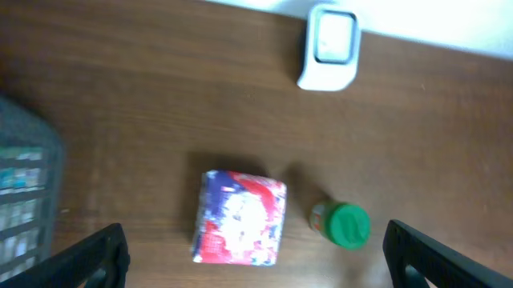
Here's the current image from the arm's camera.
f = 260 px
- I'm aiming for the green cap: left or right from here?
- Right
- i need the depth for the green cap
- ~15.3 inches
